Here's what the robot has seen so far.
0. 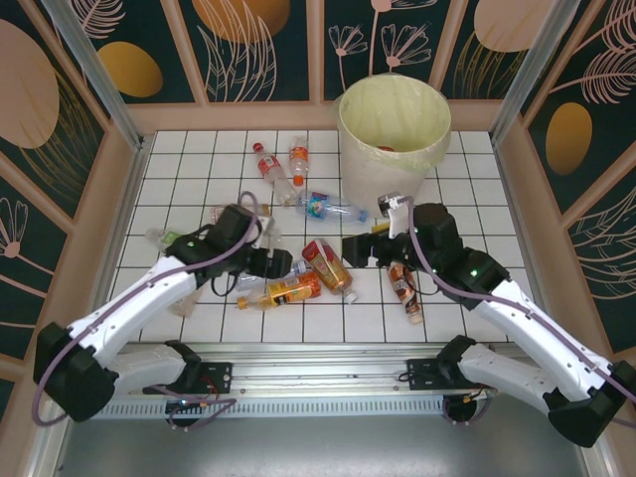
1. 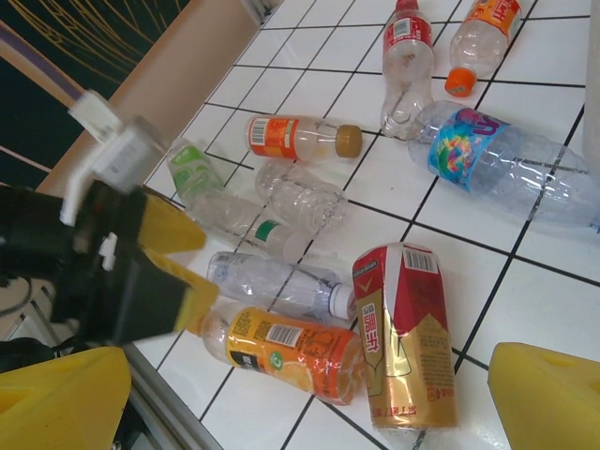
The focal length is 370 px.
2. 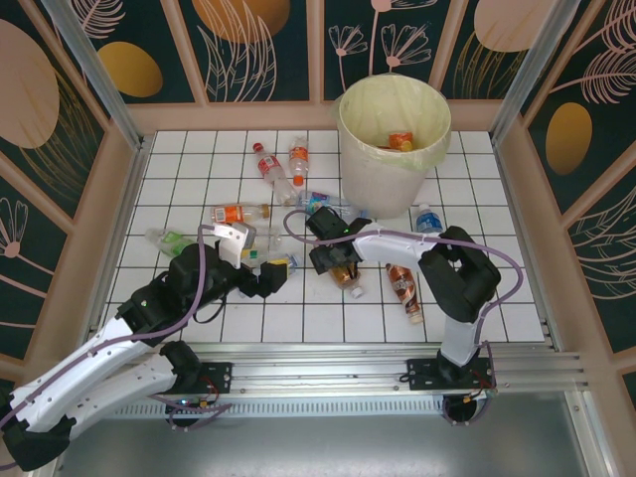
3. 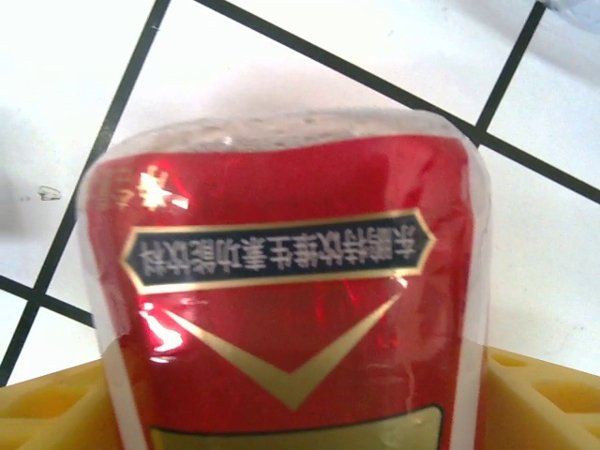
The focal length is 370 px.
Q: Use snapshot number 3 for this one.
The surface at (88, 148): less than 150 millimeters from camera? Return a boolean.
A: True
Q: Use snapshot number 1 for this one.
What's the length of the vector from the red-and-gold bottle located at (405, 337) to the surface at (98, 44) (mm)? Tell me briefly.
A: Roughly 692 millimeters.
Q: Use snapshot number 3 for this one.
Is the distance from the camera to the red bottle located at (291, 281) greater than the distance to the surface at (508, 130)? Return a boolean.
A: False
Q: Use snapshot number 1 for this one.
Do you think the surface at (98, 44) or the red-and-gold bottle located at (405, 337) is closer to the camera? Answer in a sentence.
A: The nearer one is the red-and-gold bottle located at (405, 337).
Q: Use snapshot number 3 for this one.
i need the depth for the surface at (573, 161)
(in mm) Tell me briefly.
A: Maybe 113 millimeters.
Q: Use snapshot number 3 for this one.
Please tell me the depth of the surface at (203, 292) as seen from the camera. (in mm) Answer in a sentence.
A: I'd say 46 millimeters.
